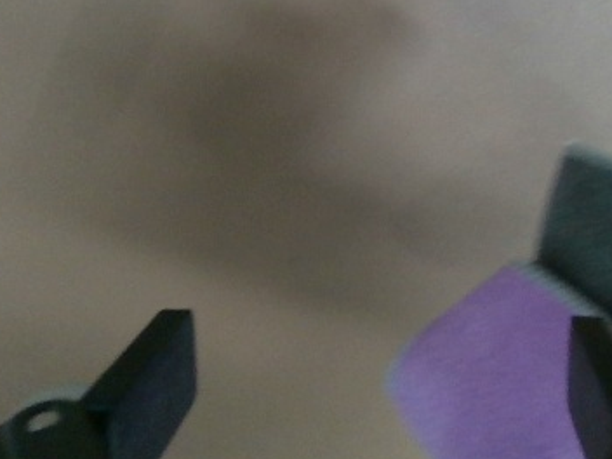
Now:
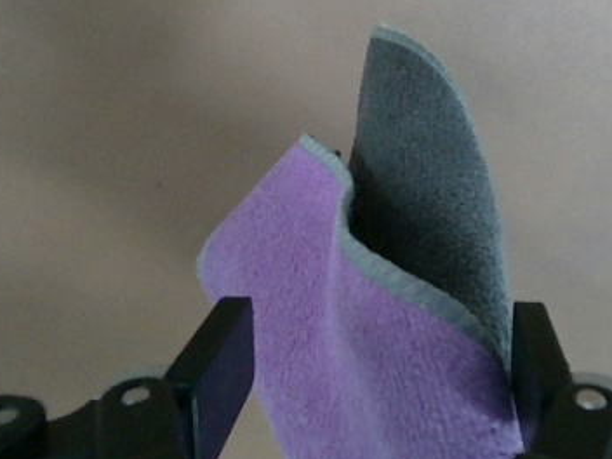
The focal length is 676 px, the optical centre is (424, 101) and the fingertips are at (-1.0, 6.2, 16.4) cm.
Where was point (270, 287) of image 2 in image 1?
[491, 409]
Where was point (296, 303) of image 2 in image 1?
[528, 431]
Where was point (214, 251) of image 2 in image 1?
[410, 364]
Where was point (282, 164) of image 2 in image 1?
[497, 284]
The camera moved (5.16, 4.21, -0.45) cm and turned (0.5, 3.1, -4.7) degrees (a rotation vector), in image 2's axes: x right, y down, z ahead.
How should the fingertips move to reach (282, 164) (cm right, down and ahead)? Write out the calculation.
Match in image 1: (497, 284)
Lens distortion: small
Without the rotation = (497, 284) rotated by (-0.5, -3.1, 4.7) degrees = (445, 294)
Disparity in x = 445 − 282 = 163 px
Pixels from centre = 445 − 424 = 21 px
Depth = (focal length × move right − pixels from centre × move ahead) / disparity = (676 × 5.16 − 21 × (-0.45)) / 163 = (3488.16 − (-9.45)) / 163 = 3497.61 / 163 = 21.5 cm
Right of the camera = (x − centre x) × depth / focal length = (282 − 424) × 21.5 / 676 = -4.5 cm
Down from the camera = (y − centre y) × depth / focal length = (164 − 101) × 21.5 / 676 = 2.0 cm
From the fingertips = (right, down, depth) − fingertips = (-4.5, 2.0, 21.5) − (-1.0, 6.2, 16.4) = (-3.5, -4.2, 5.1) cm
Between the fingers? no
